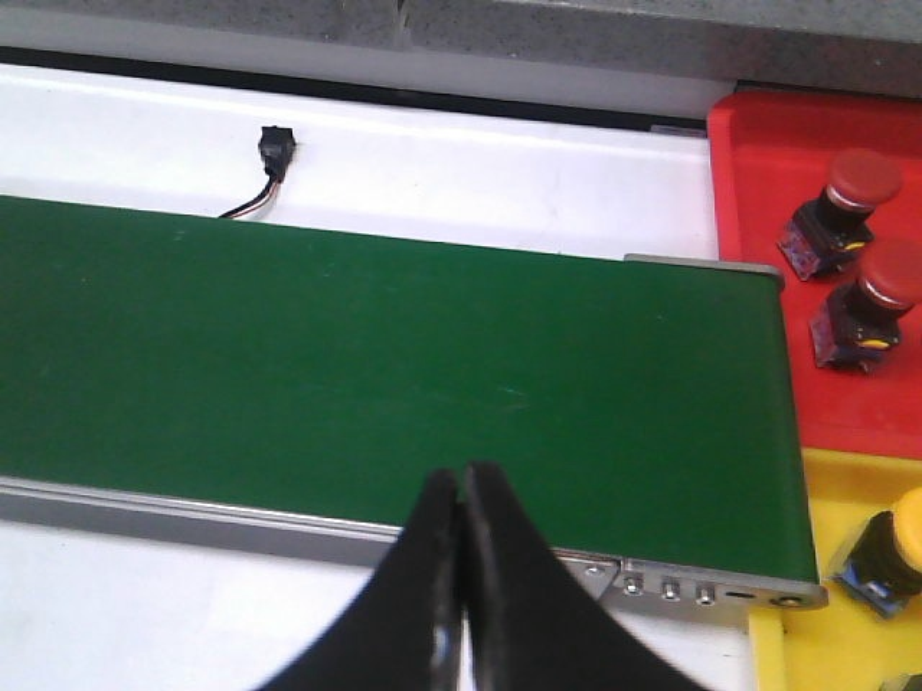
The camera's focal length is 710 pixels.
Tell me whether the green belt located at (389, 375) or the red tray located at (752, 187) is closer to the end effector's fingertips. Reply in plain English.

Looks like the green belt.

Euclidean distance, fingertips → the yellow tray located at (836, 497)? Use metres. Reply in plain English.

About 0.308 m straight-line.

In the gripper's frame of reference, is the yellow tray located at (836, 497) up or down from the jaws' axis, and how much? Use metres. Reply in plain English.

Move 0.133 m down.

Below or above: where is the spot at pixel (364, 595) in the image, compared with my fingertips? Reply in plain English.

The spot at pixel (364, 595) appears below the fingertips in the image.

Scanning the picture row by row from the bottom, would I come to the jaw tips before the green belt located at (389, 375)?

Yes.

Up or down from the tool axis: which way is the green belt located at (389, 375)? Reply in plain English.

Shift down.

